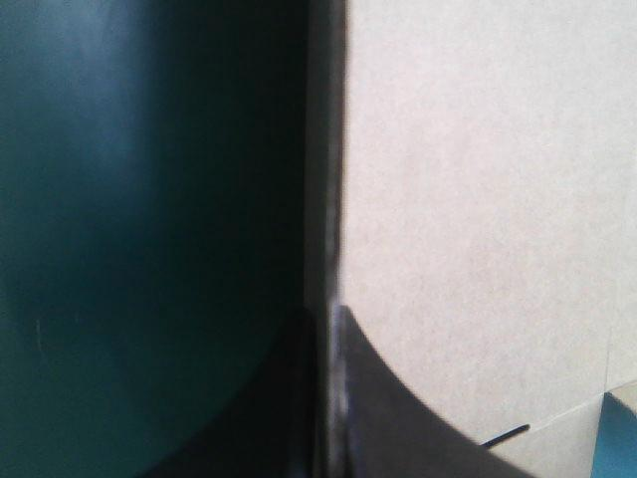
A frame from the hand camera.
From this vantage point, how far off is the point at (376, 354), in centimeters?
9.3 cm
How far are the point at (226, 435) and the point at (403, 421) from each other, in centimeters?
2.5 cm
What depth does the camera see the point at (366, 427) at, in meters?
0.069 m
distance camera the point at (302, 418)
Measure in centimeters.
7.6 cm
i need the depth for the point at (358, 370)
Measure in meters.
0.086 m
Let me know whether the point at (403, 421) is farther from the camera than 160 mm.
no
